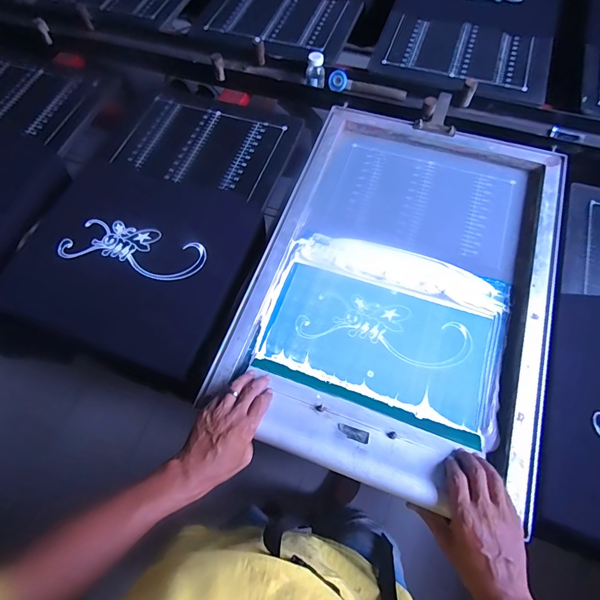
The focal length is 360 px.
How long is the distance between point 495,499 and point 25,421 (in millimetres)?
1523

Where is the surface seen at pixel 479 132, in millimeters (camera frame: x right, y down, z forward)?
(350, -327, 703)

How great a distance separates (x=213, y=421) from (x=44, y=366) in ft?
4.03

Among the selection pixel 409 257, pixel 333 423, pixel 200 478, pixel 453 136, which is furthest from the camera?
pixel 453 136

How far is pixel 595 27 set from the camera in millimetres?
853

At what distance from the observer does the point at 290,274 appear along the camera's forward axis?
63.7 centimetres

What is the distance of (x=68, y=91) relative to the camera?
2.742 feet

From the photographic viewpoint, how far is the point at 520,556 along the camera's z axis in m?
0.39

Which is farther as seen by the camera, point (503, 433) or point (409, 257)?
point (409, 257)

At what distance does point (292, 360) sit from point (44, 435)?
4.216 feet

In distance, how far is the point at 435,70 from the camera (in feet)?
2.68

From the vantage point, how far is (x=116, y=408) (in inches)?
57.98

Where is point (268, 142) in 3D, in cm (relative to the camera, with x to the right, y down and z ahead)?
(-6.7, -33.2, 75.7)

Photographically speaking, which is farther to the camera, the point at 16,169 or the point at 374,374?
the point at 16,169

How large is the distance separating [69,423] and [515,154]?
1659mm

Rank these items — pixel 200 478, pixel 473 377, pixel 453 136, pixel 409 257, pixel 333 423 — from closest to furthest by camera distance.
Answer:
pixel 200 478 < pixel 333 423 < pixel 473 377 < pixel 409 257 < pixel 453 136

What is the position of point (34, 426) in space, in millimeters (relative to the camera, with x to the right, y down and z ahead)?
(-975, 466, 1322)

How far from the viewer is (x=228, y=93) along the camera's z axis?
830 mm

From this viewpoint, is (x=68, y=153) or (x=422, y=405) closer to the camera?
(x=422, y=405)

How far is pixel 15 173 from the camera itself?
2.466ft

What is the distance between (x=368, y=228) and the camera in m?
0.66

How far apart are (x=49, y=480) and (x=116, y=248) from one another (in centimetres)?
117.8

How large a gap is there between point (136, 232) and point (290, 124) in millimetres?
392
